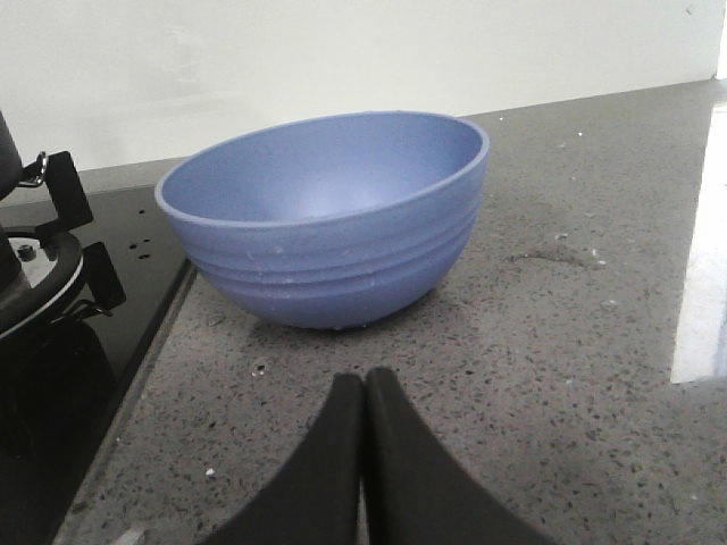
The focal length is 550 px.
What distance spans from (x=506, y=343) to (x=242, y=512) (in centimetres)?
18.4

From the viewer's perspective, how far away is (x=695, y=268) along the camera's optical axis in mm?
268

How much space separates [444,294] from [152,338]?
145 mm

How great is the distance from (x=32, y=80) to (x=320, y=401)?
0.475 metres

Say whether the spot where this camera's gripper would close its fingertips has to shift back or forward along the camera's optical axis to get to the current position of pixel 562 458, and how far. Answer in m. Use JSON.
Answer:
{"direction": "forward", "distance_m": 0.064}

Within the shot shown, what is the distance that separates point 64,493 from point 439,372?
0.140 m

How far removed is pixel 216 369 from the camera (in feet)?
0.810

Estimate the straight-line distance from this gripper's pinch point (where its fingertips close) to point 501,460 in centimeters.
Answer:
8.6

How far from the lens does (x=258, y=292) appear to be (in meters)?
0.218

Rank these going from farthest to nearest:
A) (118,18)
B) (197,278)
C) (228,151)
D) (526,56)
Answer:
(526,56)
(118,18)
(197,278)
(228,151)

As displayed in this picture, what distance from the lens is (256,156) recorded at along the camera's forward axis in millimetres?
311

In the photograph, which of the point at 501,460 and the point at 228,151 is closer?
the point at 501,460

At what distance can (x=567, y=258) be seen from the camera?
289 mm

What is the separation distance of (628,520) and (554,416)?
0.141 ft

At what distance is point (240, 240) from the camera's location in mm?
200

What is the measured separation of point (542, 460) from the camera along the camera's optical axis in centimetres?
18.1

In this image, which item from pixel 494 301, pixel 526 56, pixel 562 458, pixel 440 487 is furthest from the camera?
pixel 526 56

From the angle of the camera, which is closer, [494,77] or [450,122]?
[450,122]

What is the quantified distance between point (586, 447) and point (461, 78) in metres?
0.460

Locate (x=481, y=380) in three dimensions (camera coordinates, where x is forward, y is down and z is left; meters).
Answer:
(0.217, 0.047, -0.044)

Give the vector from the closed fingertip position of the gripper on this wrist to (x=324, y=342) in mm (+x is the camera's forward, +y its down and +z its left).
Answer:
(137, 6, 21)

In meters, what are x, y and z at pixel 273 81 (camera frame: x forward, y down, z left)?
(0.546, -0.176, 0.093)

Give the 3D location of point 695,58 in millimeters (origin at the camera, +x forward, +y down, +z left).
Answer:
(590, -213, -345)

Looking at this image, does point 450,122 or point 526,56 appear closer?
point 450,122

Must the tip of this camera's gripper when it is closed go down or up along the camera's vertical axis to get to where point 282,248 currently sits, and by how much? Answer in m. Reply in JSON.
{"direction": "up", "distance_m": 0.036}

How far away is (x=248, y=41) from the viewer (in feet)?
1.732

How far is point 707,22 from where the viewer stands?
0.574m
